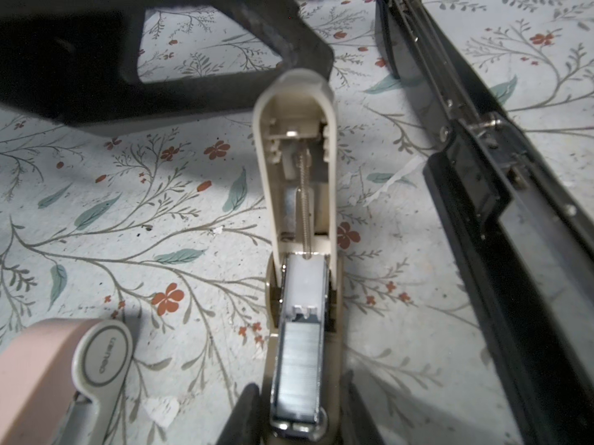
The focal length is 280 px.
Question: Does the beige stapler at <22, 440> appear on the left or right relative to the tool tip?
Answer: left

